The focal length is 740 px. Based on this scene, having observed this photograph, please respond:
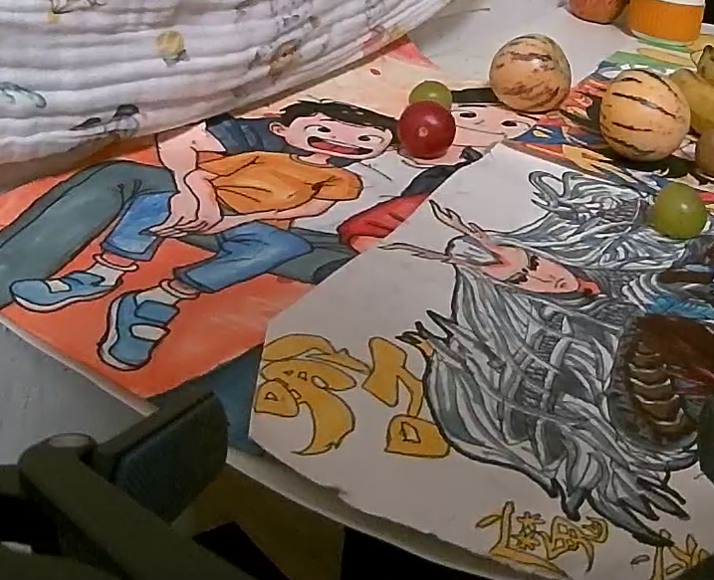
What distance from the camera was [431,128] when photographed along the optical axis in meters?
0.37

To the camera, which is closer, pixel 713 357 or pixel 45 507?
pixel 45 507

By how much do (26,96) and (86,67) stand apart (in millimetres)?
30

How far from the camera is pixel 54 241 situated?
28.1 cm

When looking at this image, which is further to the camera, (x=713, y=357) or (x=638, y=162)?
(x=638, y=162)

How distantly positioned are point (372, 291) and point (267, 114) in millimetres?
184

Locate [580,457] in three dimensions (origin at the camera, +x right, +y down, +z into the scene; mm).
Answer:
(58, 45, 186)

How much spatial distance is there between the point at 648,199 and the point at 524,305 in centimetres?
13.2

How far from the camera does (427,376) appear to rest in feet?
0.72

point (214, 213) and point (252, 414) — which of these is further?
point (214, 213)

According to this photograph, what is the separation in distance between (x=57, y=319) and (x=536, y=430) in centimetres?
16.1

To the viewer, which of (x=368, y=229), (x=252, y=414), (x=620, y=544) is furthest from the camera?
(x=368, y=229)

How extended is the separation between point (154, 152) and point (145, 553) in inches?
12.10

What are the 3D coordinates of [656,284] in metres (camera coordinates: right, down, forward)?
(0.117, -0.001, 0.274)

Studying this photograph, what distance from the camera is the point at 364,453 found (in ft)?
0.63

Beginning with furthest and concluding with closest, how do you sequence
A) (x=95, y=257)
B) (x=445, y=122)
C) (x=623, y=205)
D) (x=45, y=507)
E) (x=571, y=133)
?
(x=571, y=133), (x=445, y=122), (x=623, y=205), (x=95, y=257), (x=45, y=507)

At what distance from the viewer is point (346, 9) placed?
420 millimetres

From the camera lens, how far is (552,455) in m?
0.19

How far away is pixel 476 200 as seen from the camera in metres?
0.33

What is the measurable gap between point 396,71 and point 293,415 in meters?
0.35

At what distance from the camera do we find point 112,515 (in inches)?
3.15

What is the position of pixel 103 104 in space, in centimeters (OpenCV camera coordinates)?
(-11.4, -7.9, 30.8)

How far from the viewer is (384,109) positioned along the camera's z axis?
0.44m
